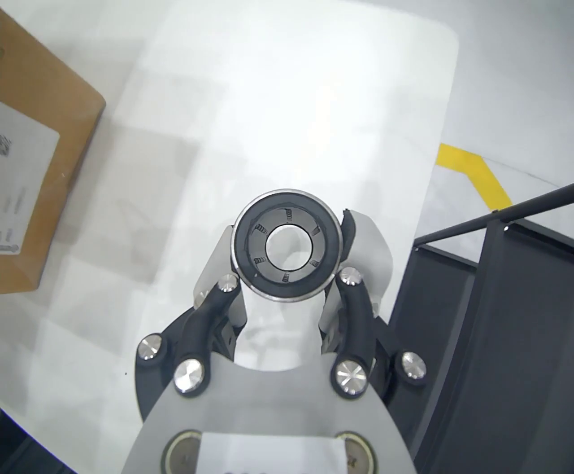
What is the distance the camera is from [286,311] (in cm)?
18.7

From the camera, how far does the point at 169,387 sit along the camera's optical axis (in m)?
0.06

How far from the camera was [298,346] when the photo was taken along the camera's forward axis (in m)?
0.18

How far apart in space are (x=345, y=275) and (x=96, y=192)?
276 mm

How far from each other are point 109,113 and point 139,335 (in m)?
0.25

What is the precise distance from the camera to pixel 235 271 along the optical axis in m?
0.10

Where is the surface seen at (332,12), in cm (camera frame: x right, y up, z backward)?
(6.3, 24.4, -22.1)

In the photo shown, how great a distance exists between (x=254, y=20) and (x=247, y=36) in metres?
0.02

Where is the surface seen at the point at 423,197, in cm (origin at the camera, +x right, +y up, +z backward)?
(13.1, 3.0, -18.4)

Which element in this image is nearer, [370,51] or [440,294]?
[370,51]

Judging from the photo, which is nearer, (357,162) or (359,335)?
(359,335)

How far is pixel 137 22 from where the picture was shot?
258 millimetres

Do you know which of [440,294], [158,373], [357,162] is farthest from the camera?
[440,294]

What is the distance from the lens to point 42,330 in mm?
216

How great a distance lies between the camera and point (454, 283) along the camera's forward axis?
67.8 centimetres

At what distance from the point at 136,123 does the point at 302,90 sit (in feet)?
0.61

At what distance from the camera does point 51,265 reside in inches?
8.86

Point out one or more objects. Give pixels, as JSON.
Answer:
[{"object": "metal ring", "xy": [249, 252]}]
